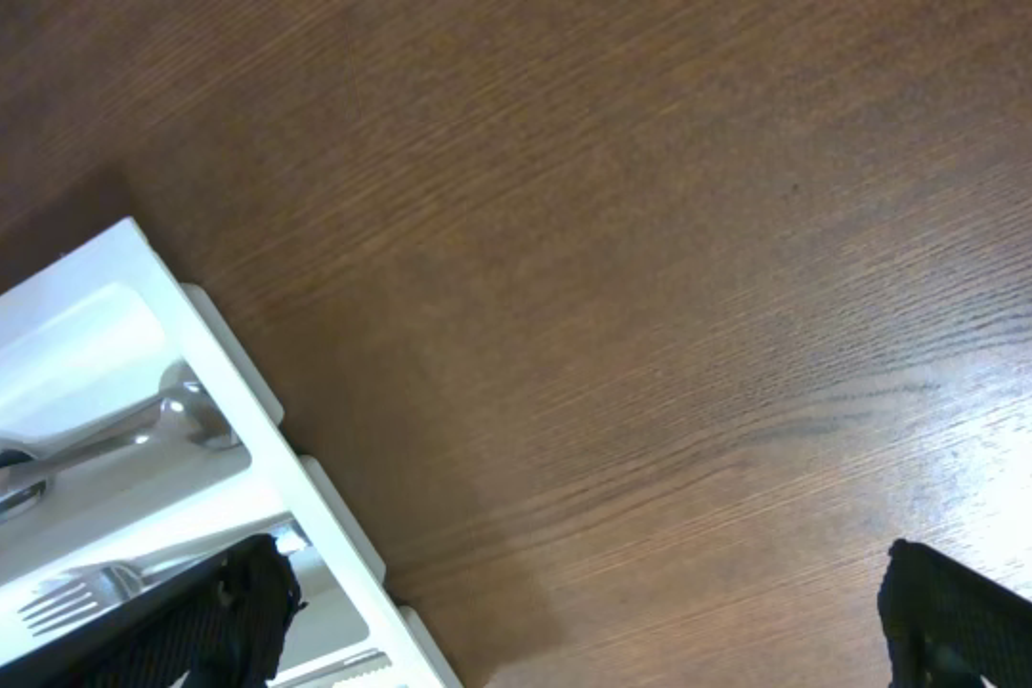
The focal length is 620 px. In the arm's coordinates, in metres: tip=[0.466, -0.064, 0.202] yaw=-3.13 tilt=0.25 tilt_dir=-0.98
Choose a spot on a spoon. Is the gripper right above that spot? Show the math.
Spoon: at (178, 417)
Going straight down, the gripper lands at: (646, 319)
Gap right in the image ≈ -0.260 m
Gap up in the image ≈ -0.063 m
Image right, in the arm's axes = (cos(yaw), sin(yaw)) = (cos(-3.13), sin(-3.13)) = (-1.000, -0.012)
Image up, in the arm's axes = (-sin(yaw), cos(yaw)) = (0.012, -1.000)
Move = gap right · image right + gap up · image up = -0.260 · (-1.000, -0.012) + (-0.063) · (0.012, -1.000) = (0.259, 0.066) m
Goal = tip + move = (0.466, -0.064) + (0.259, 0.066) = (0.725, 0.002) m
Distance to move = √(0.259² + 0.066²) = 0.267 m
Lined up (within 0.02 m)? 0.267 ≥ 0.02, so no
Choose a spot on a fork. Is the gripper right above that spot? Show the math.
Fork: at (106, 583)
Going straight down, the gripper lands at: (646, 319)
Gap right in the image ≈ -0.329 m
Gap up in the image ≈ -0.176 m
Image right, in the arm's axes = (cos(yaw), sin(yaw)) = (cos(-3.13), sin(-3.13)) = (-1.000, -0.012)
Image up, in the arm's axes = (-sin(yaw), cos(yaw)) = (0.012, -1.000)
Move = gap right · image right + gap up · image up = -0.329 · (-1.000, -0.012) + (-0.176) · (0.012, -1.000) = (0.327, 0.180) m
Goal = tip + move = (0.466, -0.064) + (0.327, 0.180) = (0.793, 0.116) m
Distance to move = √(0.327² + 0.180²) = 0.373 m
Lined up (within 0.02 m)? 0.373 ≥ 0.02, so no
